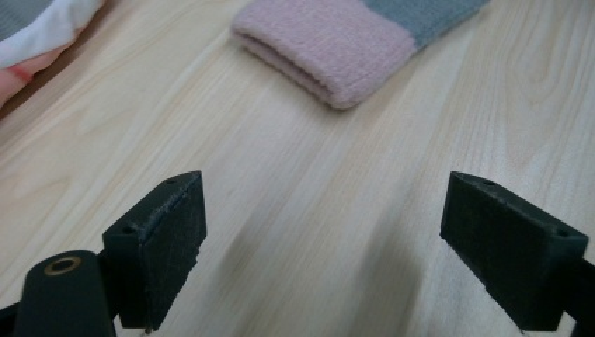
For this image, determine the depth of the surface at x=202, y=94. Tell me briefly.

Its depth is about 14.9 cm.

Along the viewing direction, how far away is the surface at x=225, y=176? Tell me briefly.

Somewhere near 13.0 cm.

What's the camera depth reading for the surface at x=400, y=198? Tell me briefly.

Approximately 12.4 cm.

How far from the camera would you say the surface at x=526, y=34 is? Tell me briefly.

The surface at x=526, y=34 sits about 16.3 cm away.

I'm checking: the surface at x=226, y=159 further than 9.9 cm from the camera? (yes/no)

Yes

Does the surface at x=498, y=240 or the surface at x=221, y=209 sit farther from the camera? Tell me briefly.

The surface at x=221, y=209, I'd say.

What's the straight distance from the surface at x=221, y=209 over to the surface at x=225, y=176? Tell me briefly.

Roughly 1.5 cm.

